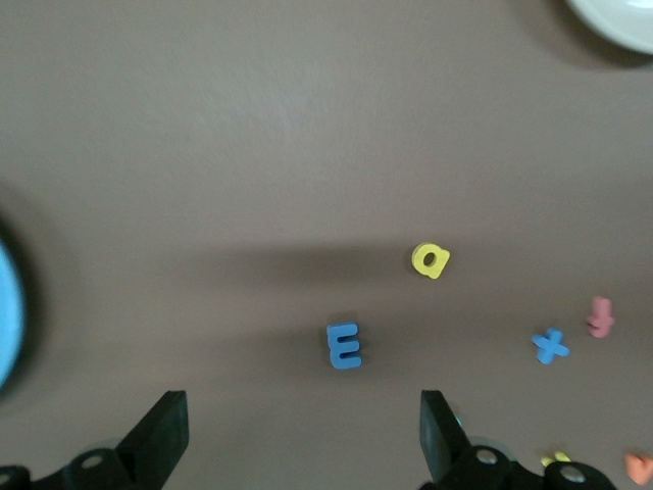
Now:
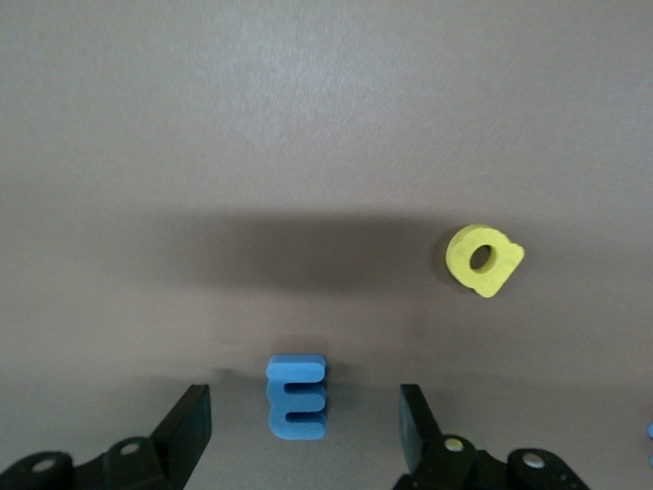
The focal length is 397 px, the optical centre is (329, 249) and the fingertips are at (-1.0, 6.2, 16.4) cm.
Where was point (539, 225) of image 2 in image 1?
[457, 239]
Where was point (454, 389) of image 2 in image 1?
[426, 329]
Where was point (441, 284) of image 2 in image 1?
[410, 275]
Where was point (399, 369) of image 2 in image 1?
[396, 321]
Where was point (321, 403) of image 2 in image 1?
[357, 346]
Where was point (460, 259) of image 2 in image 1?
[418, 261]
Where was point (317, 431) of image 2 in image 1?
[357, 361]
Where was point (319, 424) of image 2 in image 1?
[358, 357]
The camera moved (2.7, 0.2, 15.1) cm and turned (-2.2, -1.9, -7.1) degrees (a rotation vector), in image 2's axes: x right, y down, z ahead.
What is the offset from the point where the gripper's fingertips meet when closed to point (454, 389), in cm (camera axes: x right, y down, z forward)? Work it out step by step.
In image 1: (426, 329)
Lens distortion: small
Without the rotation = (426, 329) rotated by (2.2, 1.9, 7.1) degrees = (430, 326)
Parallax in y = 326 - 389 = -63 px
Pixels from centre = 326 - 249 = 77 px
Depth = (focal length · move down - pixels from centre · move ahead) / parallax = (397 · 0.2 - 77 · 15.1) / (-63) = (79.4 - 1162.7) / (-63) = -1083.3 / (-63) = 17.2 cm
Right of the camera = (x - centre x) · depth / focal length = (454 - 329) · 17.2 / 397 = 5.4 cm
Down from the camera = (y - centre y) · depth / focal length = (389 - 249) · 17.2 / 397 = 6.1 cm
Offset = (right, down, depth) - fingertips = (5.4, 6.1, 17.2) - (-1.0, 6.2, 16.4) = (6.4, -0.1, 0.8) cm
If I closed now, would that point be between the fingertips? no
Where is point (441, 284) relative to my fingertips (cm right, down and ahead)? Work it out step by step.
In image 1: (410, 275)
Lens distortion: small
Without the rotation = (410, 275) rotated by (2.2, 1.9, 7.1) degrees = (421, 271)
Parallax in x = 421 - 441 = -20 px
Pixels from centre = 421 - 329 = 92 px
Depth = (focal length · move right - pixels from centre · move ahead) / parallax = (397 · 2.7 - 92 · 15.1) / (-20) = (1071.9 - 1389.2) / (-20) = -317.3 / (-20) = 15.9 cm
Right of the camera = (x - centre x) · depth / focal length = (441 - 329) · 15.9 / 397 = 4.5 cm
Down from the camera = (y - centre y) · depth / focal length = (284 - 249) · 15.9 / 397 = 1.4 cm
Offset = (right, down, depth) - fingertips = (4.5, 1.4, 15.9) - (-1.0, 6.2, 16.4) = (5.5, -4.8, -0.5) cm
If I closed now, would that point be between the fingertips? no
